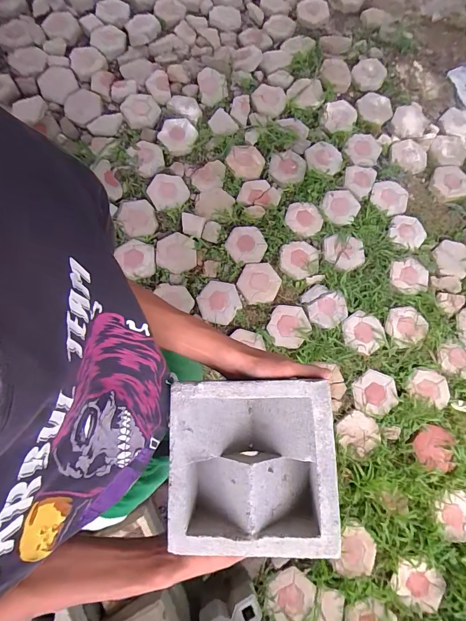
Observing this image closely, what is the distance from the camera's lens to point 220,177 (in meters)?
1.754

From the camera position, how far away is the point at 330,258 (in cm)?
169.3

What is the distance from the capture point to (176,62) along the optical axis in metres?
1.884

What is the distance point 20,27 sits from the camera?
1797 mm

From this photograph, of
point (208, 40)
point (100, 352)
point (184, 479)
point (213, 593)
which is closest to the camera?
point (100, 352)

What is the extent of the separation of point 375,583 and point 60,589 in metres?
1.420

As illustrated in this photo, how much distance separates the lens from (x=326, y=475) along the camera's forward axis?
1.301ft

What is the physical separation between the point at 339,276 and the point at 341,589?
1318 mm

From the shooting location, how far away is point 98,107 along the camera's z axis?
1808 millimetres

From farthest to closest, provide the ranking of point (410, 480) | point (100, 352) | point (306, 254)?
point (306, 254) > point (410, 480) > point (100, 352)

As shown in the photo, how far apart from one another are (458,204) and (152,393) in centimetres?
202.7

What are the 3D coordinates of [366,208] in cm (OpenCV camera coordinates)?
(70.8, -54.1, 177.5)

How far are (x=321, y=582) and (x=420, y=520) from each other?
0.474m

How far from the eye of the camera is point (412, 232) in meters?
1.737

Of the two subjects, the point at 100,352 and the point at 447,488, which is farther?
the point at 447,488

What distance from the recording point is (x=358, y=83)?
1919 millimetres

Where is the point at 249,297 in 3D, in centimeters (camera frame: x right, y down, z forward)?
(8.1, -6.4, 164.0)

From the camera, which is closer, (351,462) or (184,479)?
(184,479)

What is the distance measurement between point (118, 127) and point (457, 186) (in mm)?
1858

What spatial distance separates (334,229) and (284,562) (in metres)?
1.530

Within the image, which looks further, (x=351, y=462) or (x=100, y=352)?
(x=351, y=462)

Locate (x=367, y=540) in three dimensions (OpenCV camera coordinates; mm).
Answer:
(537, 920, 1340)

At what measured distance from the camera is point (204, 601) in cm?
120.2
